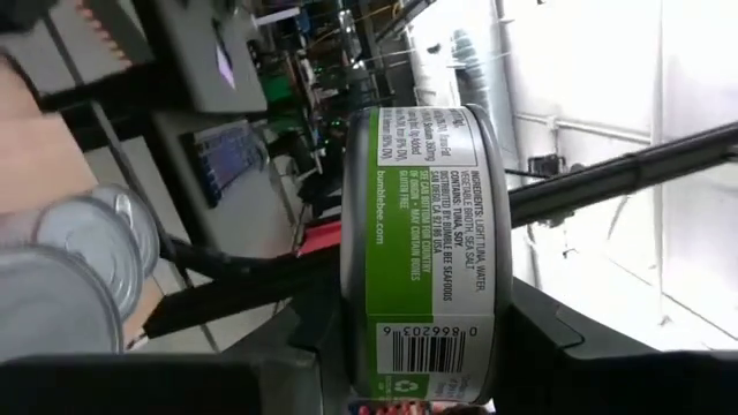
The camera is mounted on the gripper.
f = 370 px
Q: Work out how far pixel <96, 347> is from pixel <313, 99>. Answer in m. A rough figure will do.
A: Straight line: 3.32 metres.
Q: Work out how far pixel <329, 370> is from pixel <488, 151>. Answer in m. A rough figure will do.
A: Straight line: 0.06 metres.
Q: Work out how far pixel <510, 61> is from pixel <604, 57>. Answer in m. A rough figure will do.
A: Straight line: 1.09 metres.
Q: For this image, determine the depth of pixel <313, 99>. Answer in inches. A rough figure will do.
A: 130 inches from the camera.
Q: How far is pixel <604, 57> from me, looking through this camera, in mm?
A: The depth is 2593 millimetres.
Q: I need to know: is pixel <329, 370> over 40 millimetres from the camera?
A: Yes.
